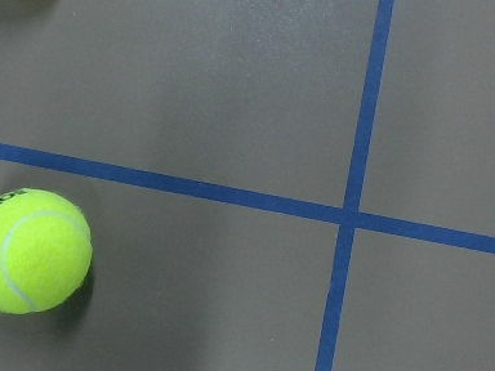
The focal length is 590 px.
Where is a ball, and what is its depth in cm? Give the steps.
Position in the image: (26, 242)
Edges: (25, 188), (25, 312)
Apparent size = 312 - 188 = 124 px
Actual size ~ 6.6 cm
Depth = focal length * actual size / apparent size = 590 * 6.6 / 124 = 31.4 cm
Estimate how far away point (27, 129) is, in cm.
37.7
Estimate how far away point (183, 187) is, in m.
0.37
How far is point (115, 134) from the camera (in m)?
0.38
